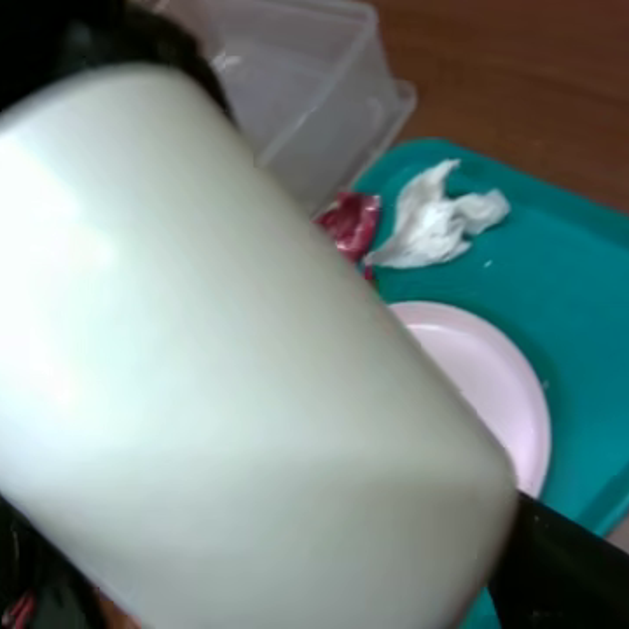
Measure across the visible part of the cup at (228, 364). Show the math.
True size ≈ 5.7 cm
Edges: (39, 526), (347, 263)
Size in the image = sqrt((347 - 39)^2 + (526 - 263)^2) = 405 px
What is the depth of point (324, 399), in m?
0.070
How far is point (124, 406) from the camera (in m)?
0.068
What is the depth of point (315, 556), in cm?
6.8
